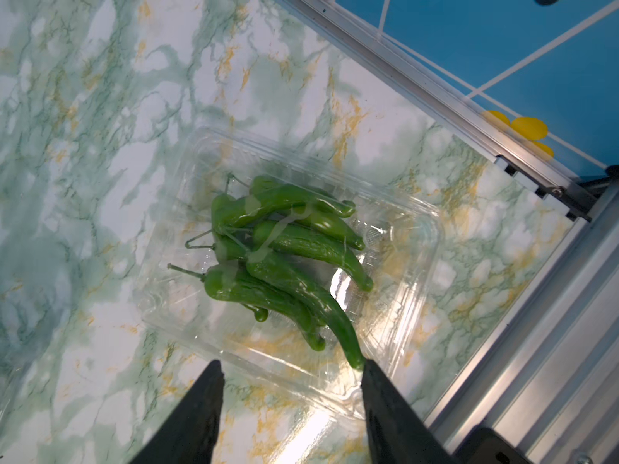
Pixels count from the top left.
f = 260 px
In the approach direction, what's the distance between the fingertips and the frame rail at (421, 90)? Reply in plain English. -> The approach-axis offset between the TCP and the frame rail at (421, 90) is 0.180 meters.
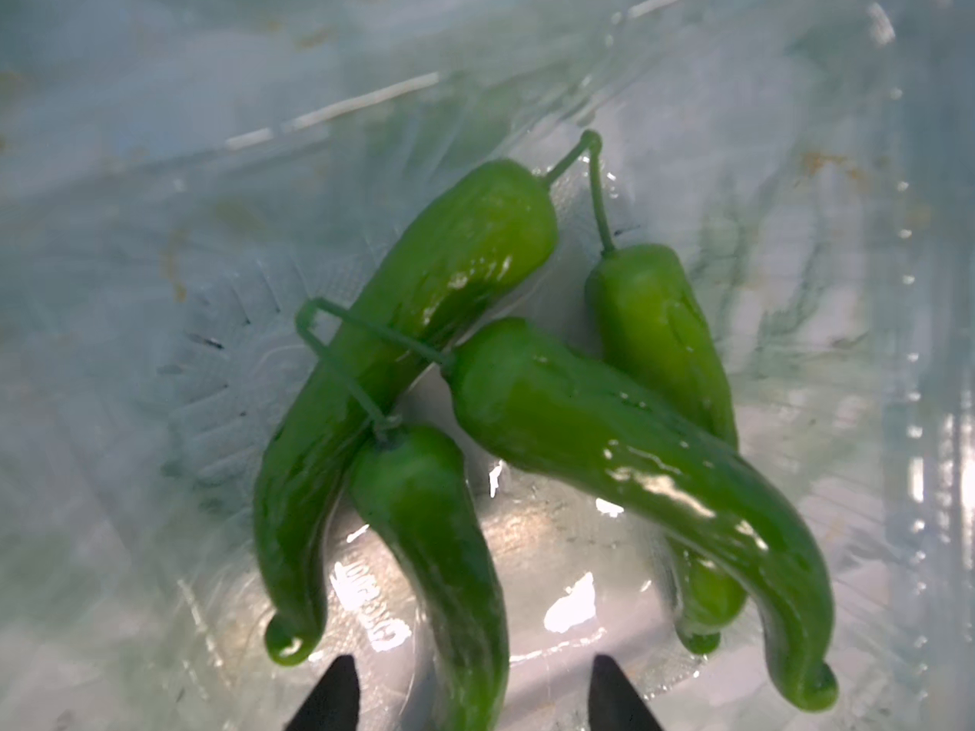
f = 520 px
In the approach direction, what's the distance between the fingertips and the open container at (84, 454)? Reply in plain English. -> The approach-axis offset between the TCP and the open container at (84, 454) is 0.020 meters.
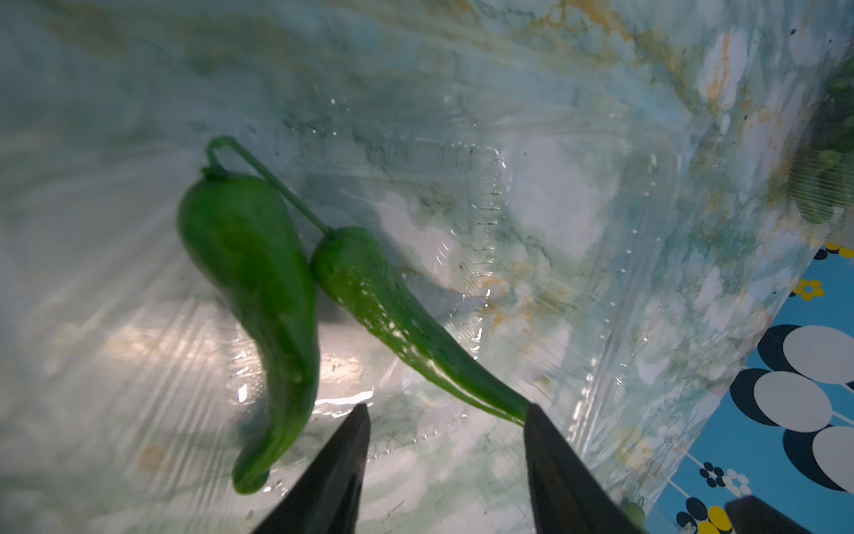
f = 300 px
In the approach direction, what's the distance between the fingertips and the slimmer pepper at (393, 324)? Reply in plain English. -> The approach-axis offset between the TCP and the slimmer pepper at (393, 324) is 0.014 meters.
